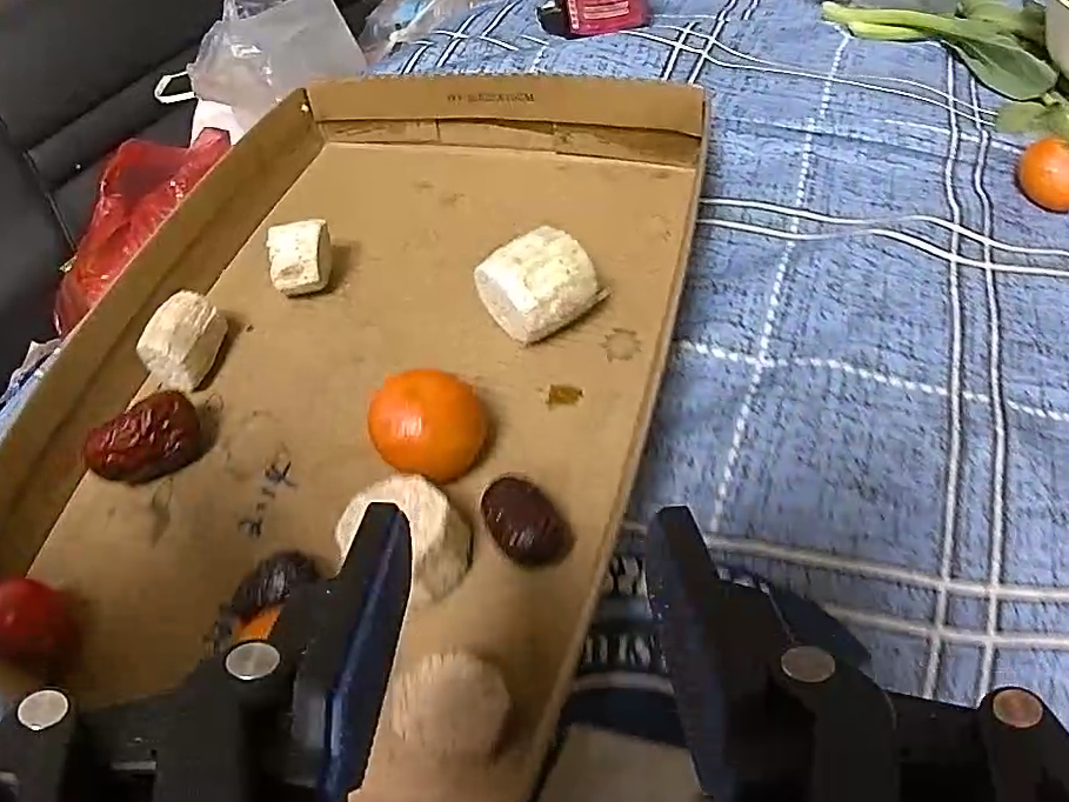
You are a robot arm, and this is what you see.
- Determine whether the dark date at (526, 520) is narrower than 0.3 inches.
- No.
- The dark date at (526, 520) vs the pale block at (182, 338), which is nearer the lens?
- The dark date is nearer.
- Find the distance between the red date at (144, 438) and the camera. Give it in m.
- Close to 0.22 meters.
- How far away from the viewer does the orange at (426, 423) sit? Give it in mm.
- I'd say 198 millimeters.
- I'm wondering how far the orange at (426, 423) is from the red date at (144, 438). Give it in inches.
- That's roughly 4 inches.
